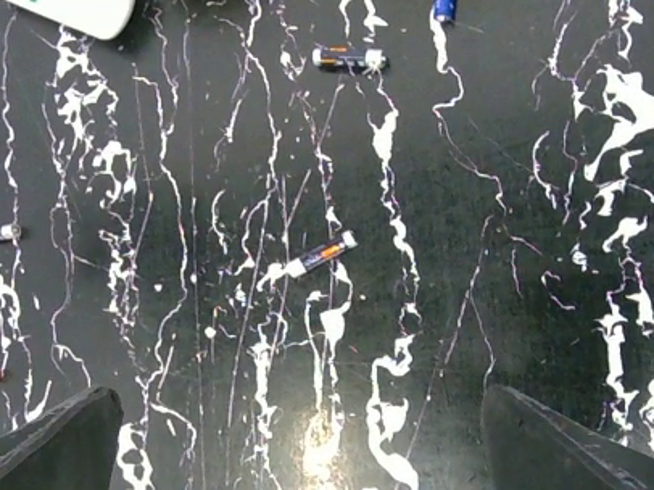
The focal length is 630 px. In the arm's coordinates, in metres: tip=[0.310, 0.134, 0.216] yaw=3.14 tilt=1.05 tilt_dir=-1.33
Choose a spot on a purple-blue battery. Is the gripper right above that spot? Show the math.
Purple-blue battery: at (443, 13)
Going straight down, the gripper lands at: (458, 404)
Gap right in the picture: about 0.004 m
Gap up in the picture: about 0.211 m
Picture right, in the arm's axes = (cos(yaw), sin(yaw)) = (cos(3.14), sin(3.14)) = (-1.000, 0.002)
Picture up, in the arm's axes = (-sin(yaw), cos(yaw)) = (-0.002, -1.000)
Move = gap right * picture right + gap up * picture up = 0.004 * (-1.000, 0.002) + 0.211 * (-0.002, -1.000) = (-0.004, -0.211) m
Target = tip + move = (0.310, 0.134) + (-0.004, -0.211) = (0.306, -0.077) m
Distance to move = sqrt((-0.004)^2 + (-0.211)^2) = 0.211 m
Lined up (within 0.02 m)? 0.211 >= 0.02, so no
